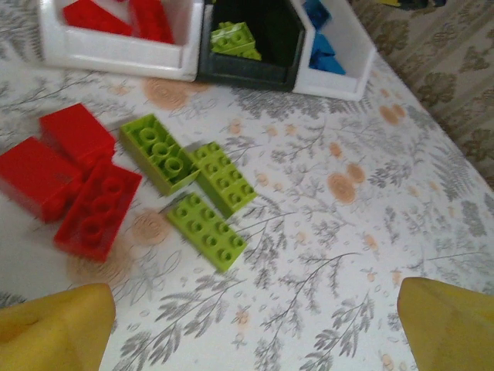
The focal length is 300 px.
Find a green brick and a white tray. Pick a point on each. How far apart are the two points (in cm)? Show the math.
Green brick: pixel (204, 228), depth ≈ 23.8 cm
White tray: pixel (69, 46), depth ≈ 22.4 cm
Difference in the image plane ≈ 17.1 cm
Depth difference = 23.8 − 22.4 = 1.4 cm
Distance = √(difference in the image plane² + depth difference²) = √(17.1² + 1.4²) = 17.2 cm
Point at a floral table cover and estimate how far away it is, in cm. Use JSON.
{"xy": [371, 201], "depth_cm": 36.5}
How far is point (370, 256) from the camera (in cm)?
32.1
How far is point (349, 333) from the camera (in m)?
0.265
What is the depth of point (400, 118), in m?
0.505
